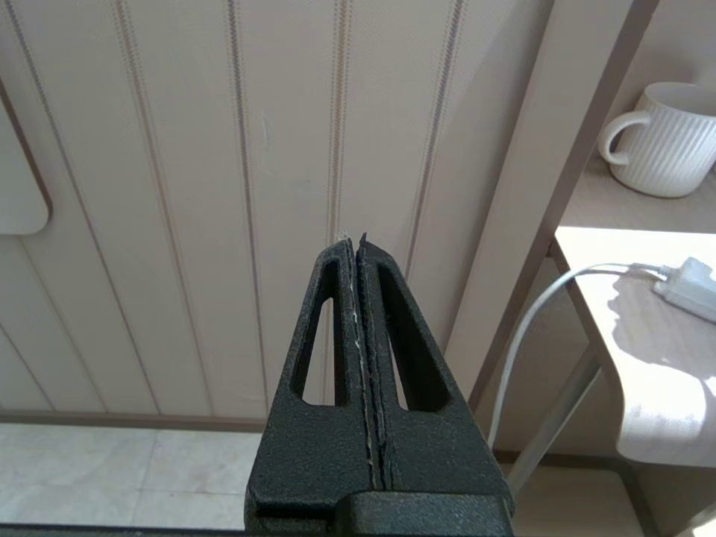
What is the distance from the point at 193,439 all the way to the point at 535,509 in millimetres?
728

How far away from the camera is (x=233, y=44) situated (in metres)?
0.474

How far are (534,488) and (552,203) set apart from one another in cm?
80.1

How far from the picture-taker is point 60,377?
86.3 centimetres

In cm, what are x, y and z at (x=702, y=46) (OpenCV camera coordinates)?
(37.3, -24.1, 56.5)

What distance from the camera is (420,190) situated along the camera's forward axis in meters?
0.598

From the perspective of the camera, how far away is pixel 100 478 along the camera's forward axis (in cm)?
94.6

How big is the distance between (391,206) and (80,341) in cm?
58.3

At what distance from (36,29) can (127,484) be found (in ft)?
2.815

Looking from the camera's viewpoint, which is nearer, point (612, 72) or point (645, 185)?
point (612, 72)

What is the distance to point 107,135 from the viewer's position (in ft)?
1.739

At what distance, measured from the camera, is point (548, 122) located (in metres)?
0.452

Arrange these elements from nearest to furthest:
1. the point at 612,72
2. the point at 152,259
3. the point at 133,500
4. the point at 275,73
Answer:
the point at 612,72 < the point at 275,73 < the point at 152,259 < the point at 133,500

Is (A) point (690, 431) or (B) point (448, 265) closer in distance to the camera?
(A) point (690, 431)

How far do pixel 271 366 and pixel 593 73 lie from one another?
66.5 cm

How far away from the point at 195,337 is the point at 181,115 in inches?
15.75

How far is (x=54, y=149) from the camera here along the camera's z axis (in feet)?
1.760

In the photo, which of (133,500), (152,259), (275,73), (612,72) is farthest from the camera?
(133,500)

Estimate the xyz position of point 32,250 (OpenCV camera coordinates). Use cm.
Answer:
(-46.4, -2.5, 64.4)

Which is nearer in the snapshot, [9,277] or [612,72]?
[612,72]

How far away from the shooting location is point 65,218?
60.5 cm

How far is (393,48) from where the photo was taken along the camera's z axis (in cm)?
48.5

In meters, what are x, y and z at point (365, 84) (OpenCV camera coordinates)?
(0.005, -0.190, 0.507)
